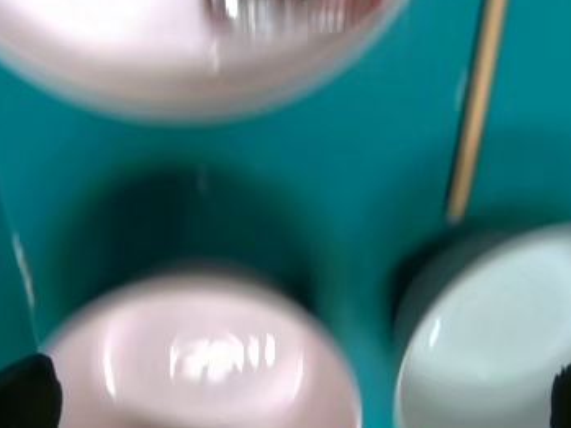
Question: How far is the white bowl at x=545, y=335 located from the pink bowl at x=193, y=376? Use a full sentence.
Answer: The distance of the white bowl at x=545, y=335 from the pink bowl at x=193, y=376 is about 154 millimeters.

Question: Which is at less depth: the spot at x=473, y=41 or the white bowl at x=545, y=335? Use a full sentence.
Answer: Of the spot at x=473, y=41 and the white bowl at x=545, y=335, the camera is closer to the spot at x=473, y=41.

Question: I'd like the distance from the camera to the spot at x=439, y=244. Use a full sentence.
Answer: Relative to the camera, the spot at x=439, y=244 sits at a depth of 220 millimeters.

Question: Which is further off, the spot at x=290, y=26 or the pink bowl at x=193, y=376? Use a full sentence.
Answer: Out of the spot at x=290, y=26 and the pink bowl at x=193, y=376, the one further from the camera is the pink bowl at x=193, y=376.

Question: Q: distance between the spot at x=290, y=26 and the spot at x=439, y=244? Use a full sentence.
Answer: The distance separating the spot at x=290, y=26 and the spot at x=439, y=244 is roughly 107 millimeters.

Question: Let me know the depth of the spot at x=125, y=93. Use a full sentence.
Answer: Along the camera's viewing axis, the spot at x=125, y=93 is 182 millimeters out.

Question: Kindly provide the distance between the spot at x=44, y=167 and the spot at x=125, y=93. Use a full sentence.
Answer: The real-world distance between the spot at x=44, y=167 and the spot at x=125, y=93 is approximately 47 millimeters.

